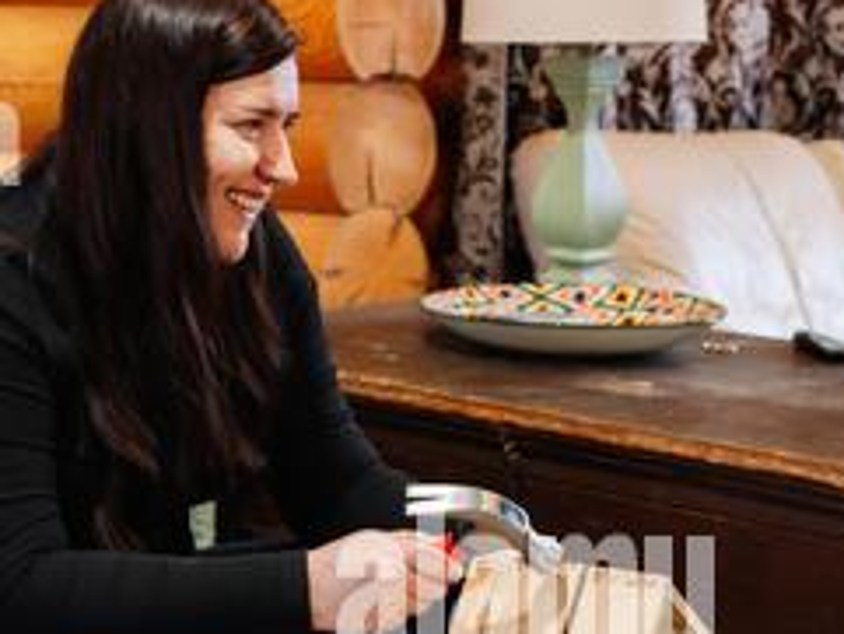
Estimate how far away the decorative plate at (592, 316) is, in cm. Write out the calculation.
Endpoints: (423, 316), (724, 316)
Actual span ≈ 37.5 cm
Span in the image = 724 - 423 = 301 px
Focal length ≈ 2210 px
Depth = focal length · actual span / span in the image = 2210 · 37.5 / 301 = 275.3 cm
